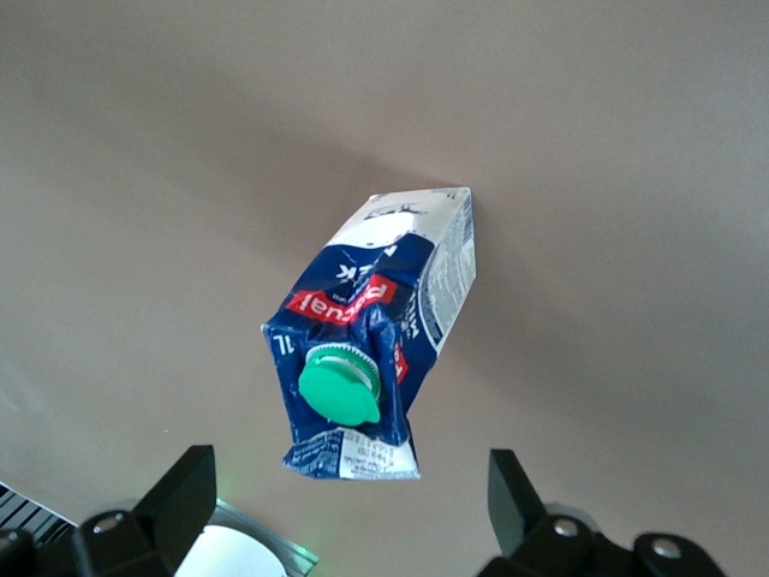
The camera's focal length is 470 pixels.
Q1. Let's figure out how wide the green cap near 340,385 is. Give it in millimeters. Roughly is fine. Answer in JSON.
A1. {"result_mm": 32}

